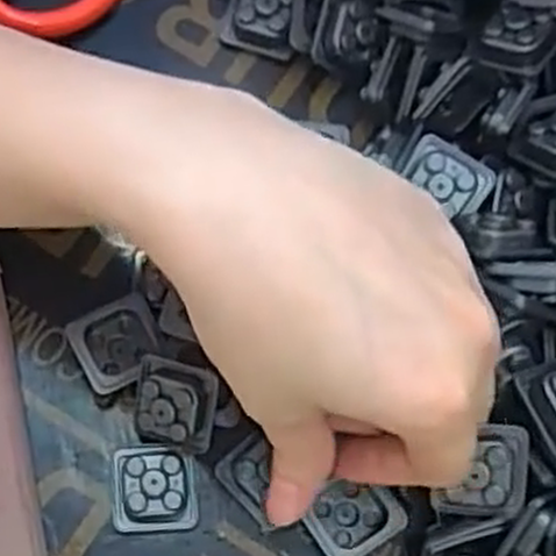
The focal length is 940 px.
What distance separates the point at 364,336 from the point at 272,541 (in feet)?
0.395

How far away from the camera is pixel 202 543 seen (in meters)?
0.322

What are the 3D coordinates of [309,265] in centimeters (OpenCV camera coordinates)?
(0.8, -0.2, 23.4)

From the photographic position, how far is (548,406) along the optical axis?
30.6cm

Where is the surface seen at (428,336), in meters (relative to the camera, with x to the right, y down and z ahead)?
(0.038, 0.015, 0.243)

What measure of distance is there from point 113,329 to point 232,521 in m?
0.082

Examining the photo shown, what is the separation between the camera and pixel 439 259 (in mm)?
258

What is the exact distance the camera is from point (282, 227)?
23.4 centimetres

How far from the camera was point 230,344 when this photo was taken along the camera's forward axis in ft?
0.809

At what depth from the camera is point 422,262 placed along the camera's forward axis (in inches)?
9.95

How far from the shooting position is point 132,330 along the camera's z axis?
13.46 inches

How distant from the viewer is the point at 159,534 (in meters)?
0.321

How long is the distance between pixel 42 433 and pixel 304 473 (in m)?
0.101

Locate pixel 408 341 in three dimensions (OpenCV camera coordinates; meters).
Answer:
(0.033, 0.016, 0.240)

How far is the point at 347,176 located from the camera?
0.822 feet
